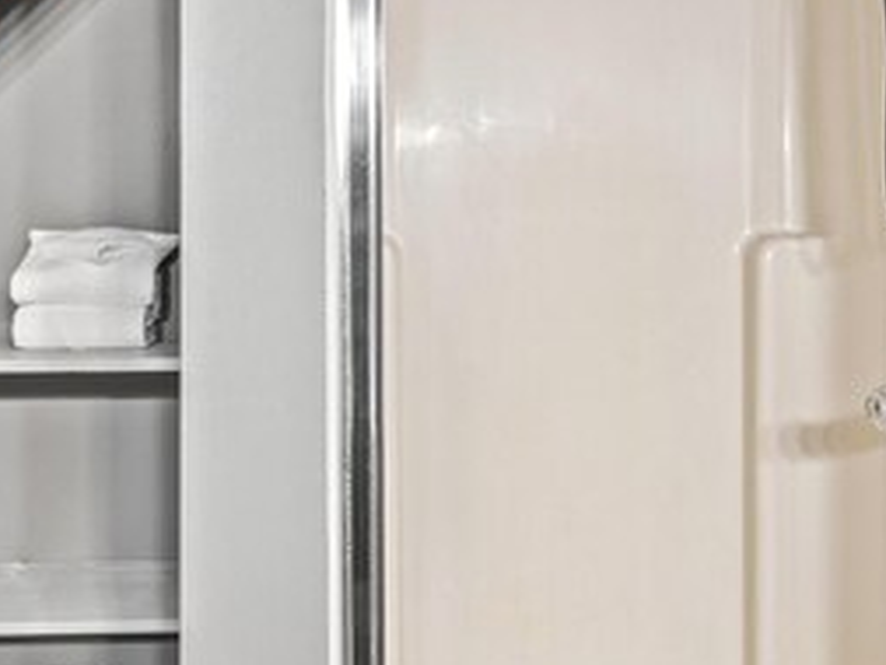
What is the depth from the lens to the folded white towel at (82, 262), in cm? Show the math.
Edge pixels: (15, 266), (162, 265)
Physical size across the line of sight ~ 21.1 cm
Size in pixels = sqrt((162 - 15)**2 + (266 - 265)**2) = 147 px
Focal length ~ 950 px
Distance = focal length * physical size / size in pixels = 950 * 21.1 / 147 = 136.4 cm
